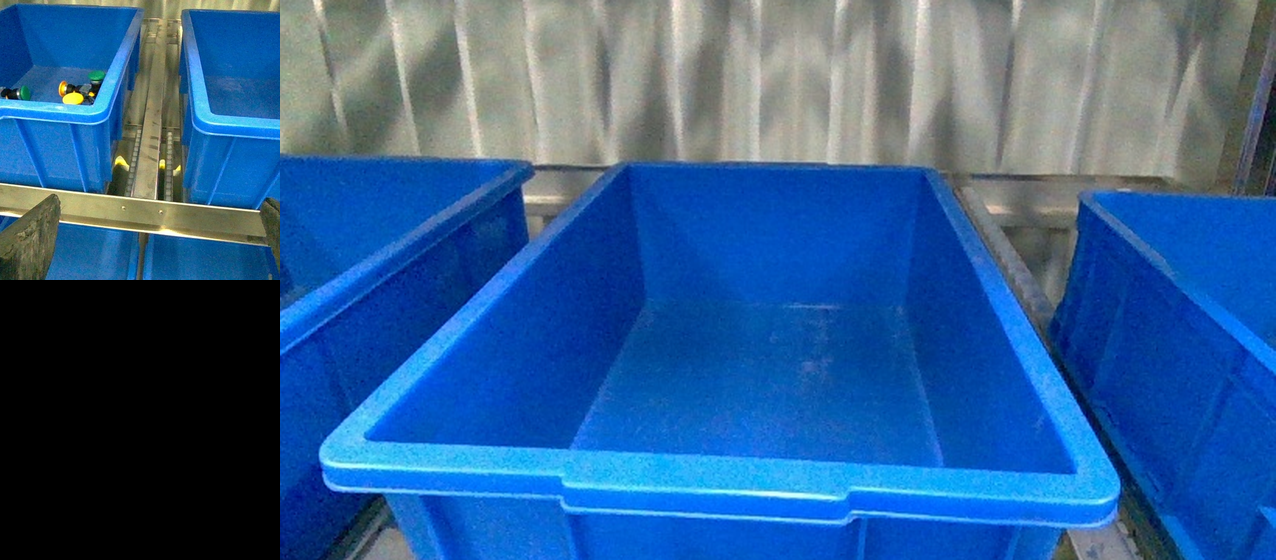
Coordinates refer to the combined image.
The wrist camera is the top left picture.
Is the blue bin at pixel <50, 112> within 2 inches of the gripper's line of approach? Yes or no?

no

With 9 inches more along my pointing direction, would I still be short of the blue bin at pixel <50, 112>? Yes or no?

no

